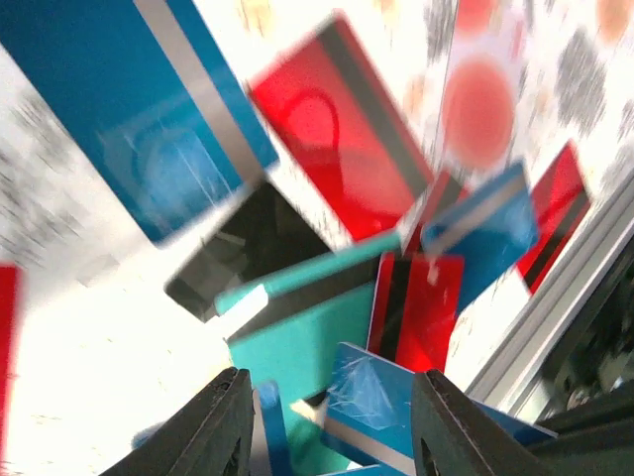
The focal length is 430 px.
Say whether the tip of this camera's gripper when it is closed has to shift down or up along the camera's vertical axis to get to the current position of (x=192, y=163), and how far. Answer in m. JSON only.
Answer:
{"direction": "up", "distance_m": 0.059}

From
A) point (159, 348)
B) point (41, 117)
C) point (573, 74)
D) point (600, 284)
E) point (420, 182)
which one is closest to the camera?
point (41, 117)

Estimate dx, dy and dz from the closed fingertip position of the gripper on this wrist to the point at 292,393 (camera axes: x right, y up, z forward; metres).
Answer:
(-0.014, -0.028, 0.077)

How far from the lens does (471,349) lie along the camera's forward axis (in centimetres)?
23.1

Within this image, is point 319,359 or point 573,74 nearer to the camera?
point 319,359

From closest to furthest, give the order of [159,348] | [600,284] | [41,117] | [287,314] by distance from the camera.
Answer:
[41,117]
[159,348]
[287,314]
[600,284]

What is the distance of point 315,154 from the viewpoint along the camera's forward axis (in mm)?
165

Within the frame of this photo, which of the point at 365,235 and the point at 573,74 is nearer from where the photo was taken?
the point at 365,235

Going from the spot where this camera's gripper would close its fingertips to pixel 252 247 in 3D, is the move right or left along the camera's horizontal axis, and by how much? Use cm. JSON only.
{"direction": "left", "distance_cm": 2.7}

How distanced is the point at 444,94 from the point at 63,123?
6.09 inches

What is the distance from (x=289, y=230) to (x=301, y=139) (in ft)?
0.113

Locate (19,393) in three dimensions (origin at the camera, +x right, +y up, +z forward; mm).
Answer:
(-86, -45, 124)

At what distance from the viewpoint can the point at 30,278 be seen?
12.2cm

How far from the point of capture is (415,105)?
18.9 centimetres

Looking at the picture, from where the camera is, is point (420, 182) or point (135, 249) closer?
point (135, 249)

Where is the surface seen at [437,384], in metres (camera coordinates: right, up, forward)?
(0.023, -0.028, 0.081)

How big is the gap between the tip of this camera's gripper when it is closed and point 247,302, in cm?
7.0

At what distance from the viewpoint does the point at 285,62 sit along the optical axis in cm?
15.4

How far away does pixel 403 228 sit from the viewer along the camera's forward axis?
19.3 centimetres

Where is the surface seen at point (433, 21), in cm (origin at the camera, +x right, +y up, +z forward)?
(5.2, 9.6, 18.8)

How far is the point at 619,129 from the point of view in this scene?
11.35 inches

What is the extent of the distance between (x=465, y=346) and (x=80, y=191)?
0.194 m

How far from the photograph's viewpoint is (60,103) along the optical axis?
4.74 inches

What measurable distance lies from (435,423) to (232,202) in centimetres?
10.1

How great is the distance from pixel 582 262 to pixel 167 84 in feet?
0.913

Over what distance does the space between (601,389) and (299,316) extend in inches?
9.83

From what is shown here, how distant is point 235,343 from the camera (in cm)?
15.7
